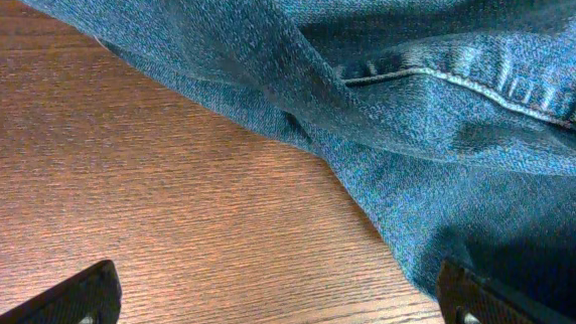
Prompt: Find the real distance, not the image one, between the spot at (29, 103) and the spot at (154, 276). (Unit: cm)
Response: 9.6

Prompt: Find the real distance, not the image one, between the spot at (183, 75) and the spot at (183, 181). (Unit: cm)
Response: 4.8

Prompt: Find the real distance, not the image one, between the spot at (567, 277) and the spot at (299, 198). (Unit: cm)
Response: 13.8

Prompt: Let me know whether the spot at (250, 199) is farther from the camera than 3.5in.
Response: Yes

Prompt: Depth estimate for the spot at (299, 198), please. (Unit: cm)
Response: 15.7

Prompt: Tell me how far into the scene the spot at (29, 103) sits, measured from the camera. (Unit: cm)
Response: 14.1

